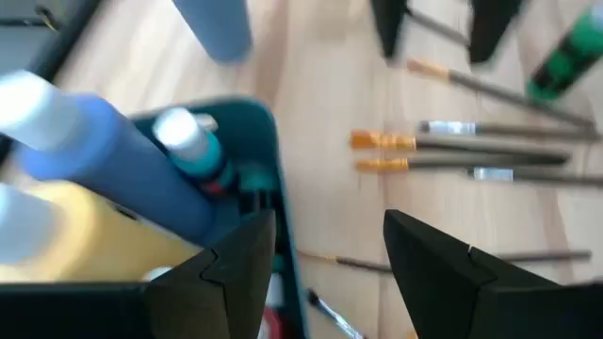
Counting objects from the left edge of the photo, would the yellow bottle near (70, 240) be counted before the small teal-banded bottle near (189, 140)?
yes
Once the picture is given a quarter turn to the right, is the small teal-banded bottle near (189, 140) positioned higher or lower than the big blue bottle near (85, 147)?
lower
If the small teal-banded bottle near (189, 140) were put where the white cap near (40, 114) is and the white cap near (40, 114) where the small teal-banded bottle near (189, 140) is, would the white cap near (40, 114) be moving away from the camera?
yes
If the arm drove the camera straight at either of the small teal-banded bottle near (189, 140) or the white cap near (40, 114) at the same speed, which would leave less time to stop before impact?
the white cap
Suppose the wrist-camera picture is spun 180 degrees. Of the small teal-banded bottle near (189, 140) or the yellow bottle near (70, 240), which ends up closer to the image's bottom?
the small teal-banded bottle
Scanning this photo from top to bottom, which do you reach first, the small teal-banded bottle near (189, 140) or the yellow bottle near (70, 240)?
the small teal-banded bottle
